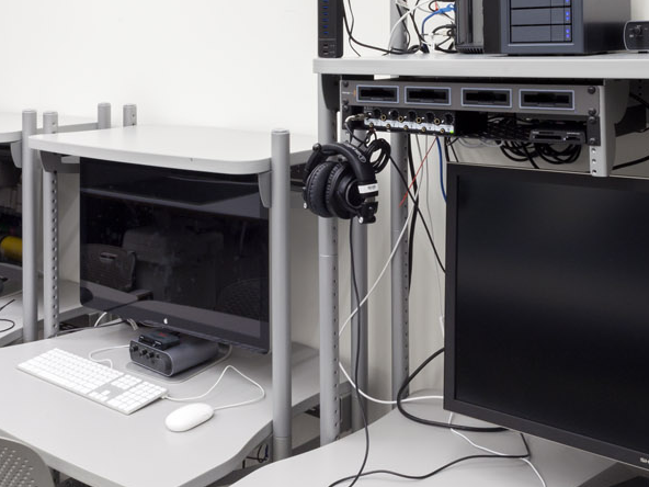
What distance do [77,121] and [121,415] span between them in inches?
53.2

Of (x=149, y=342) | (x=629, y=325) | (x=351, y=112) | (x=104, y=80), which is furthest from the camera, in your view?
(x=104, y=80)

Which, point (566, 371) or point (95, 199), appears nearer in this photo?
point (566, 371)

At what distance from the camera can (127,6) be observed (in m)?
2.71

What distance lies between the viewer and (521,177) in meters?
1.53

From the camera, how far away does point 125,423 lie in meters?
1.86

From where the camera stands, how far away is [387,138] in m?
1.97

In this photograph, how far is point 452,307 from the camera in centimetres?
164

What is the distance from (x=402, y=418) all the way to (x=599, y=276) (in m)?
0.61

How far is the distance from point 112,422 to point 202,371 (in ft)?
1.12

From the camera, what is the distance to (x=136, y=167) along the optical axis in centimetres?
230

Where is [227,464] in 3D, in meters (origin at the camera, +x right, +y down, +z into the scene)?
(-0.19, 0.42, 1.69)

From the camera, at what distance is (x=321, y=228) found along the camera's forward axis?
69.4 inches

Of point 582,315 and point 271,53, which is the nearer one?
point 582,315

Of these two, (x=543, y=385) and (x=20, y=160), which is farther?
(x=20, y=160)

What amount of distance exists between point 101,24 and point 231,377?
51.3 inches

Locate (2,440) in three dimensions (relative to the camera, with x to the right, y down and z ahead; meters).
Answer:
(-0.59, 0.36, 1.62)

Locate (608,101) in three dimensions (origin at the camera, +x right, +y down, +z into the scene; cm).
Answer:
(45, -22, 141)

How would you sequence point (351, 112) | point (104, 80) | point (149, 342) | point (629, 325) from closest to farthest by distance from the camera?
point (629, 325) → point (351, 112) → point (149, 342) → point (104, 80)

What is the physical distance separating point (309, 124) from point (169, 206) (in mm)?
409

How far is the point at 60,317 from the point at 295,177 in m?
0.90

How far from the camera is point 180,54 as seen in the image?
8.41 feet

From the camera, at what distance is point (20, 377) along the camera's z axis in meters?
2.11
